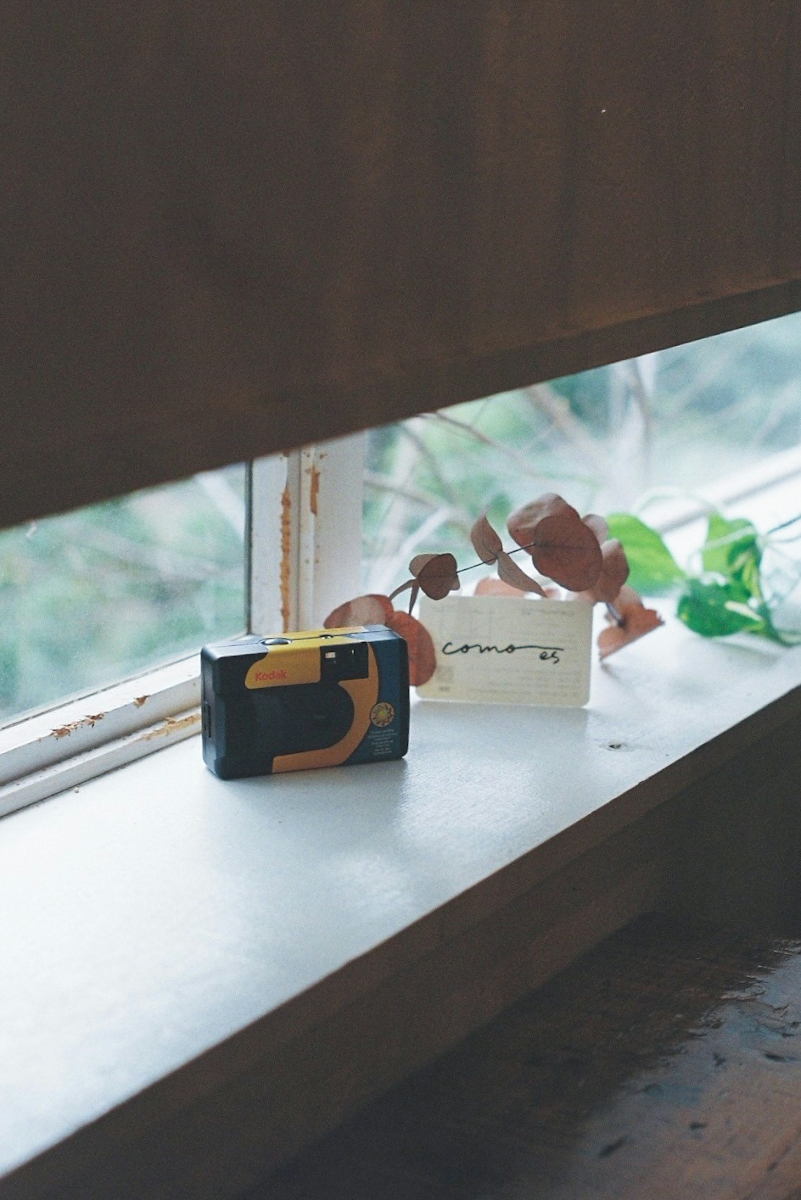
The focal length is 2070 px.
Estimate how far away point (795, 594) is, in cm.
137.7
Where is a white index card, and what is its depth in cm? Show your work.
Location: (509, 649)
Edges: (434, 644), (590, 655)
Size in the image = sqrt((590 - 434)^2 + (655 - 644)^2) = 156 px
Actual size: about 9.1 cm
Depth = focal length * actual size / size in the image = 2070 * 9.1 / 156 = 120.8 cm
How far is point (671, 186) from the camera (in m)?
0.937
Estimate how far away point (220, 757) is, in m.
1.080
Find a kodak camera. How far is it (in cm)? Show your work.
Location: (304, 700)
Edges: (203, 717), (407, 685)
Size in the image = sqrt((407 - 203)^2 + (717 - 685)^2) = 206 px
Actual size: about 10.8 cm
Depth = focal length * actual size / size in the image = 2070 * 10.8 / 206 = 108.5 cm
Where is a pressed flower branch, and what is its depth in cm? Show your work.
Location: (551, 559)
Edges: (328, 617), (626, 559)
Size in the image = sqrt((626 - 328)^2 + (617 - 559)^2) = 304 px
Actual size: about 17.5 cm
Depth = focal length * actual size / size in the image = 2070 * 17.5 / 304 = 119.2 cm
